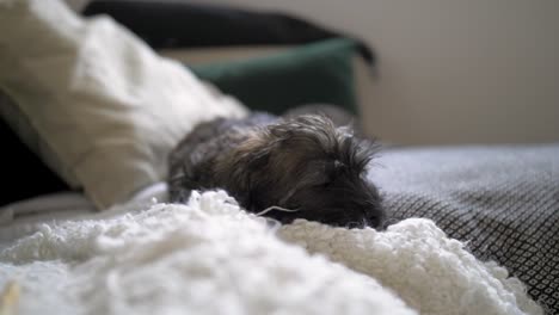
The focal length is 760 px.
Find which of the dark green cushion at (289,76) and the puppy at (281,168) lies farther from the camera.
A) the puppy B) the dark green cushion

B)

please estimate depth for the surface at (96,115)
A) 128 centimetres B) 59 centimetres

A)

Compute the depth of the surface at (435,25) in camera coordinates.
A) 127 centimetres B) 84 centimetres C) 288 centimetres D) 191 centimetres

D)

